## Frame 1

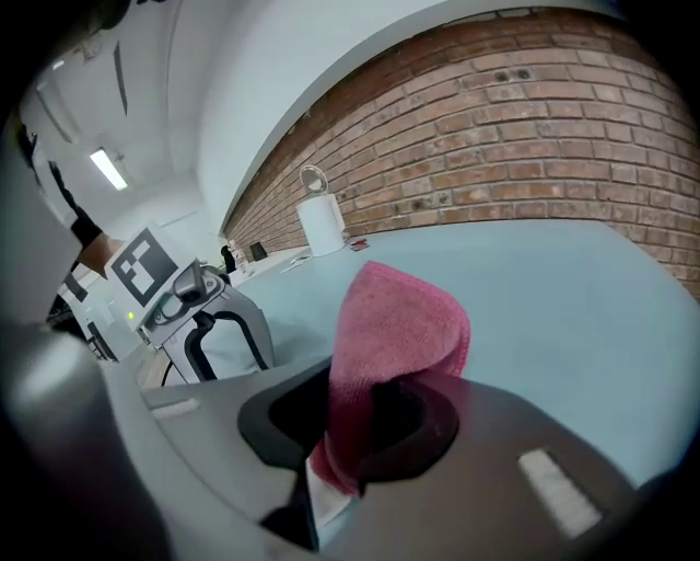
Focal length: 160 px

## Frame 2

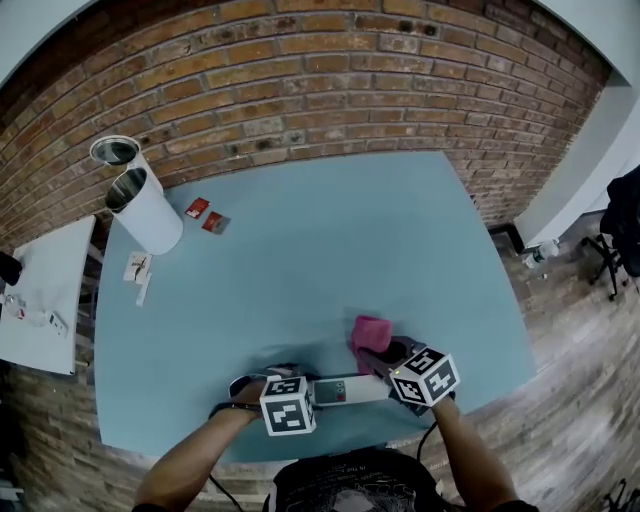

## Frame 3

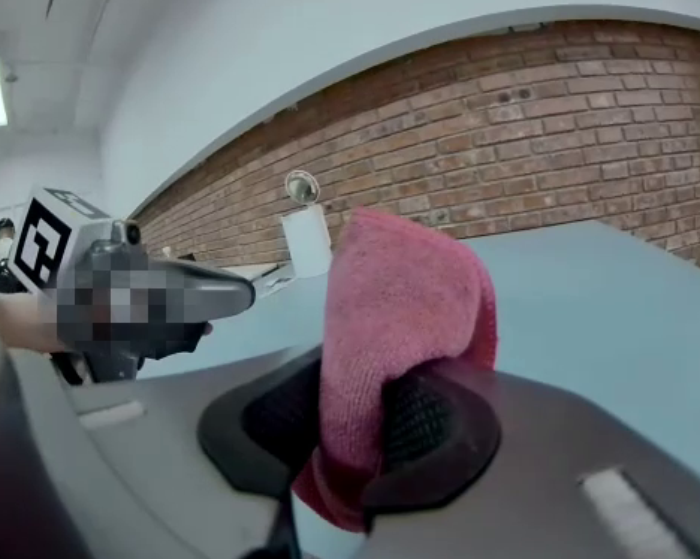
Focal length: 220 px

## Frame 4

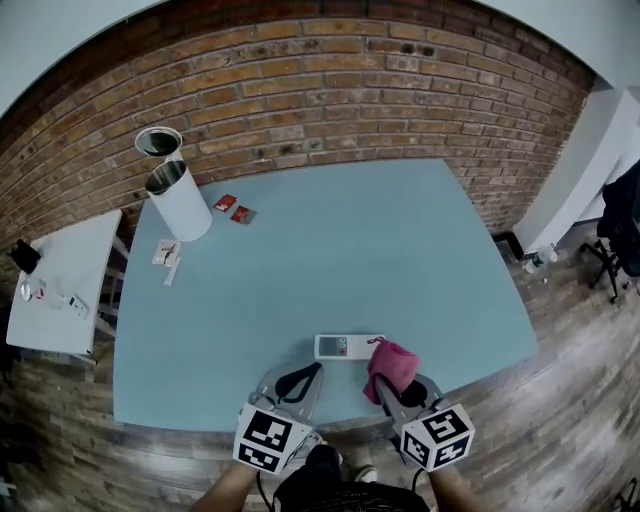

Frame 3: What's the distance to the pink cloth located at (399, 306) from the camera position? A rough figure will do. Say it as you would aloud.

Nine centimetres.

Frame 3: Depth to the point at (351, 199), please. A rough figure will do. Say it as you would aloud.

Eighty-four centimetres.

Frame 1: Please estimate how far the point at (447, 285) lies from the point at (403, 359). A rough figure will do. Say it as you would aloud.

Nineteen centimetres.

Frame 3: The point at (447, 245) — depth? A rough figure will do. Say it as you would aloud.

Nine centimetres.

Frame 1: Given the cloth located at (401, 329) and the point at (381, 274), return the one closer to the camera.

The cloth located at (401, 329).

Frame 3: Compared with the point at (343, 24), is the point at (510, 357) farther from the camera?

No.

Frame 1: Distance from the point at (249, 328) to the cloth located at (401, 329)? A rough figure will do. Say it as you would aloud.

Sixteen centimetres.

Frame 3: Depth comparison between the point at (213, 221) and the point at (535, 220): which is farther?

The point at (213, 221).

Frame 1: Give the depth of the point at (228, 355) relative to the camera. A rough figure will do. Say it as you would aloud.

Twenty-three centimetres.

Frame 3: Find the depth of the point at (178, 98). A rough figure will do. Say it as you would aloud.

Eighty-nine centimetres.

